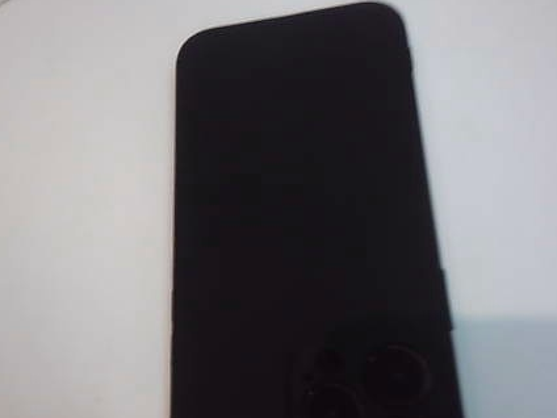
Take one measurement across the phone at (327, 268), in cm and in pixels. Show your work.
True size ≈ 7.9 cm
Edge pixels: (174, 288), (437, 254)
Size in the image = √((437 - 174)² + (288 - 254)²) = 265 px
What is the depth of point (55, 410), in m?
0.191
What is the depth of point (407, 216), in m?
0.174
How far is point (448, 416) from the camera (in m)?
0.152
